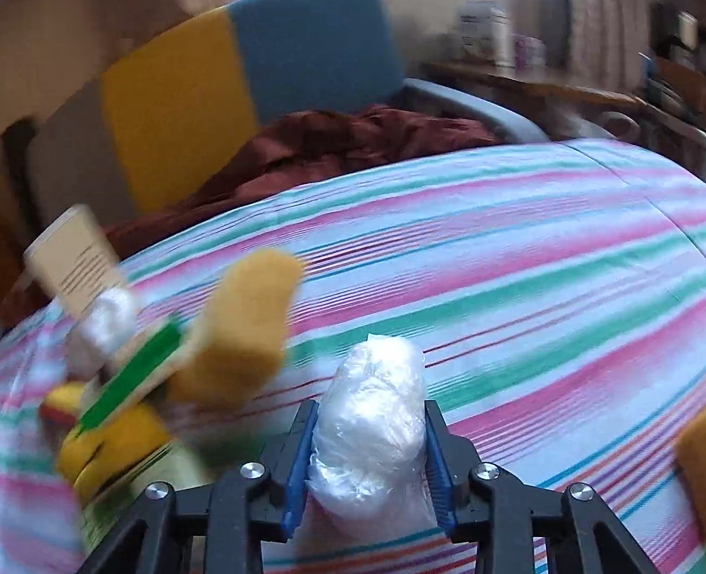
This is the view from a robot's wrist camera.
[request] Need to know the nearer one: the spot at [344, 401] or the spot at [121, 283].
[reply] The spot at [344, 401] is in front.
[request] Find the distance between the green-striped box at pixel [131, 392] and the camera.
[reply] Roughly 0.091m from the viewpoint.
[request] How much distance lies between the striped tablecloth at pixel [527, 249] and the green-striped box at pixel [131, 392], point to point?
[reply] About 0.218m apart.
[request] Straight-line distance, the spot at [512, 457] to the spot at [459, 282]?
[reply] Close to 0.098m.
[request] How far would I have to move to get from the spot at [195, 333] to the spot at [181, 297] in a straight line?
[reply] Around 0.124m.
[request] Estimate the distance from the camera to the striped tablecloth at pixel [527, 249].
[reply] The depth is 0.183m.
